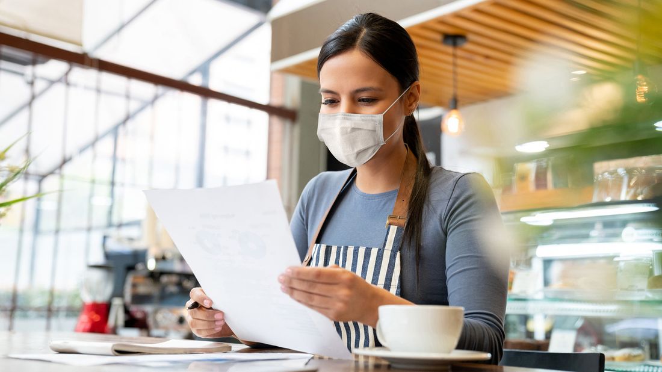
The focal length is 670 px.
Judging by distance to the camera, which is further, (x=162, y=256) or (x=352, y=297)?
(x=162, y=256)

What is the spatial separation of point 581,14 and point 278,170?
4032 millimetres

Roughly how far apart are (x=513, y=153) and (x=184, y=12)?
4392 mm

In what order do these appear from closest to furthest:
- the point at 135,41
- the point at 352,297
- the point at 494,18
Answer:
1. the point at 352,297
2. the point at 494,18
3. the point at 135,41

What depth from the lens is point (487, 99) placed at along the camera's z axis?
13.7 ft

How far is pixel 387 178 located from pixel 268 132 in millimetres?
5284

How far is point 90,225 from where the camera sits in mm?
5707

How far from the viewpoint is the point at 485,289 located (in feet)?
3.68

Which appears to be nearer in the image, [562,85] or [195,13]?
[562,85]

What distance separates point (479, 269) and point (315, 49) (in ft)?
7.61

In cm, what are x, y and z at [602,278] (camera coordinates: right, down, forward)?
(113, 38, 278)

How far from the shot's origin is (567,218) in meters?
2.89

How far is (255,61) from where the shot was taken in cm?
690

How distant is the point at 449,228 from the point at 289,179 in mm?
5204

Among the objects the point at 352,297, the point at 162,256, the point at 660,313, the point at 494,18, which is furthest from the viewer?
the point at 162,256

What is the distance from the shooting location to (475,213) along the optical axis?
123 cm

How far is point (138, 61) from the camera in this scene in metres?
5.95

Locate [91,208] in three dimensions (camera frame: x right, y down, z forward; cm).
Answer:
(-206, 19, 573)

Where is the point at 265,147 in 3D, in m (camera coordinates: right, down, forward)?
(-0.65, -0.38, 6.67)

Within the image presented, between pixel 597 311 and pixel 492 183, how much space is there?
936 millimetres

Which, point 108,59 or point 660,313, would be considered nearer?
point 660,313

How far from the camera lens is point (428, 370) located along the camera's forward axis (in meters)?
0.81

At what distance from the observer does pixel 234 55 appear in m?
6.80
